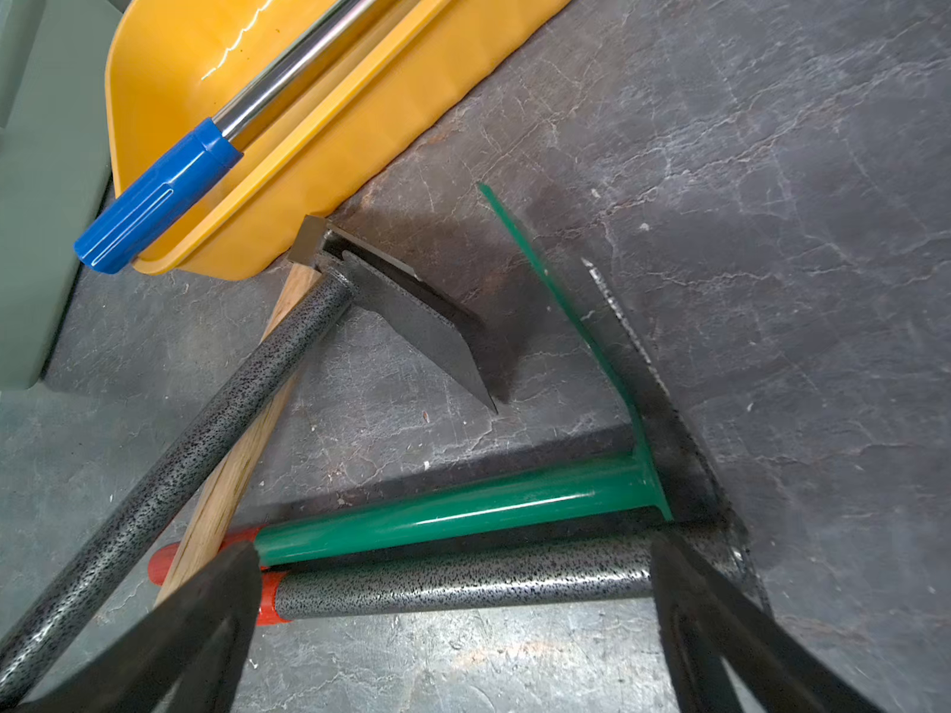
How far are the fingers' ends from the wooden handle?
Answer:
approximately 20.2 centimeters
